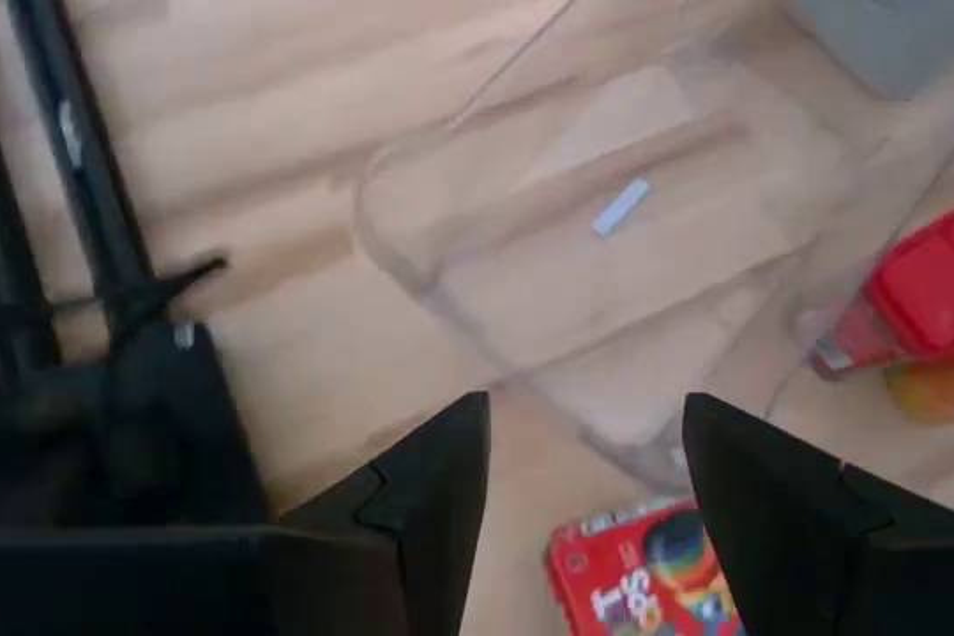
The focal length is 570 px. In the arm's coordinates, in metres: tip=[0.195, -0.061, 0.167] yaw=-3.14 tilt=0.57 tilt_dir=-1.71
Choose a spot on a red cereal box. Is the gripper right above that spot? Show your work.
Red cereal box: pixel (636, 582)
Where the gripper would land: (525, 439)
Gap right in the picture ~ 0.045 m
Gap up in the picture ~ -0.061 m
Picture right, in the arm's axes = (cos(yaw), sin(yaw)) = (cos(-3.14), sin(-3.14)) = (-1.000, -0.002)
Picture up, in the arm's axes = (-sin(yaw), cos(yaw)) = (0.002, -1.000)
Move = gap right * picture right + gap up * picture up = 0.045 * (-1.000, -0.002) + (-0.061) * (0.002, -1.000) = (-0.045, 0.061) m
Target = tip + move = (0.195, -0.061) + (-0.045, 0.061) = (0.150, 0.000) m
Length of the move = sqrt((-0.045)**2 + 0.061**2) = 0.076 m
Lined up (within 0.02 m)? 0.076 >= 0.02, so no
